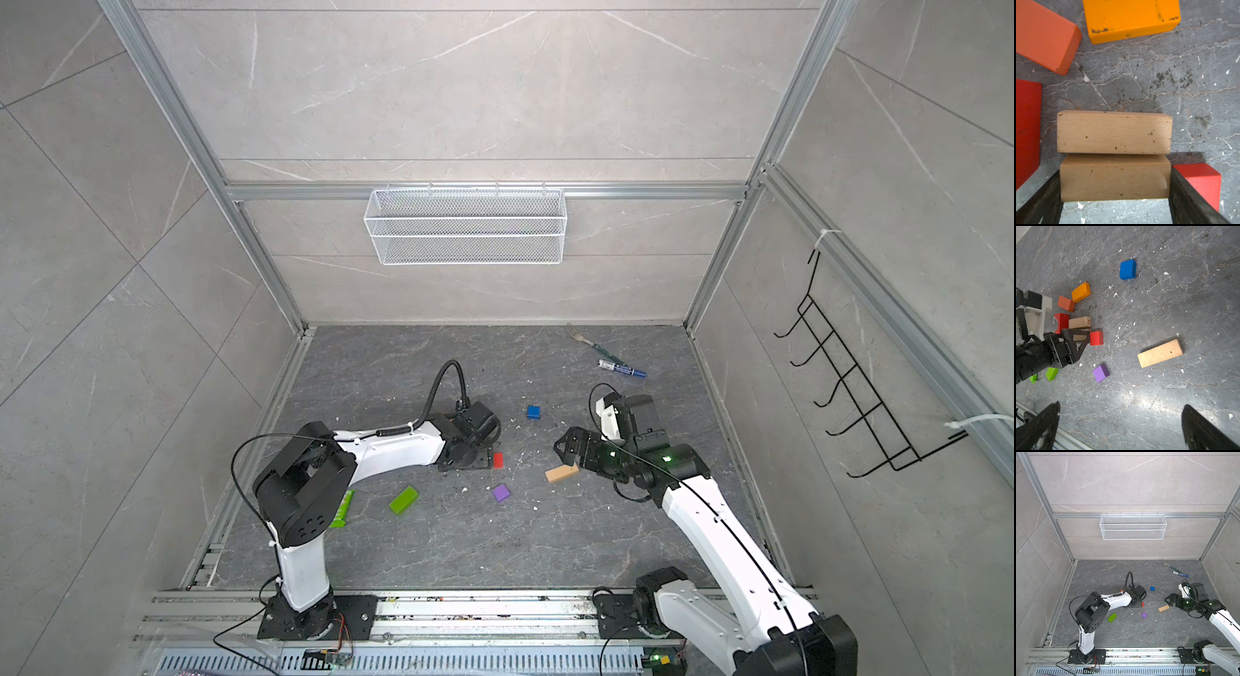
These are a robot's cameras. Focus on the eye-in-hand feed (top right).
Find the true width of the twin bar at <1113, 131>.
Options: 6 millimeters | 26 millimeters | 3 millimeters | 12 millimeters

26 millimeters

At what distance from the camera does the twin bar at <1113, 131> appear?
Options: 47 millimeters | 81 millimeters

81 millimeters

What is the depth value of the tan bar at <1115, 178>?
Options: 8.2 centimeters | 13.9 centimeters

8.2 centimeters

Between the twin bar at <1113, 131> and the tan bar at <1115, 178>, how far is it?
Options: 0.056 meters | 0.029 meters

0.029 meters

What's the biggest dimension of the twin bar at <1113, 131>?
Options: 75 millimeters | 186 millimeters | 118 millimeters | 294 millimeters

75 millimeters

